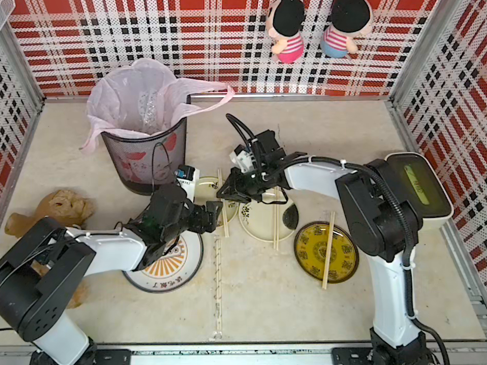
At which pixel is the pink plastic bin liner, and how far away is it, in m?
(135, 97), 0.967 m
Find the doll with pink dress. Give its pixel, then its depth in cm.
(288, 48), 100.5 cm
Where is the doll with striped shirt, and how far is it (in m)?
(337, 42), 1.007 m
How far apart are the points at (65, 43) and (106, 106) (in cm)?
34.2
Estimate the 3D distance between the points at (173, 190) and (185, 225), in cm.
10.4
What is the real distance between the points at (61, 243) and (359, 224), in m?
0.435
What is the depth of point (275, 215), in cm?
95.0
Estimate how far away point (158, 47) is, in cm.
114.4
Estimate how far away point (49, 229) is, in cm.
50.4
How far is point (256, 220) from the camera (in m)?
0.949
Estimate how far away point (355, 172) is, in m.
0.606
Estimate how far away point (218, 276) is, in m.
0.868
